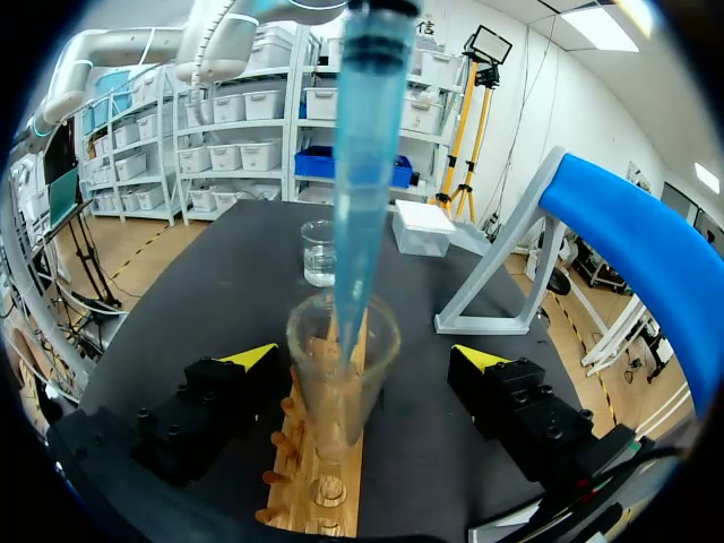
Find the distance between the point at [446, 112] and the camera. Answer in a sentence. It's about 1.64 meters away.
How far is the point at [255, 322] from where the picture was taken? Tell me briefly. About 0.28 meters from the camera.
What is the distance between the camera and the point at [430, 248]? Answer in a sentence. It's 0.46 meters away.
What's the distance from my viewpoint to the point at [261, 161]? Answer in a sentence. It's 1.59 meters away.
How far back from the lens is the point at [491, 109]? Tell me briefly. 1.69 meters from the camera.
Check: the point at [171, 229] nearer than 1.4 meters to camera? no
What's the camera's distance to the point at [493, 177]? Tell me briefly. About 2.08 meters from the camera.
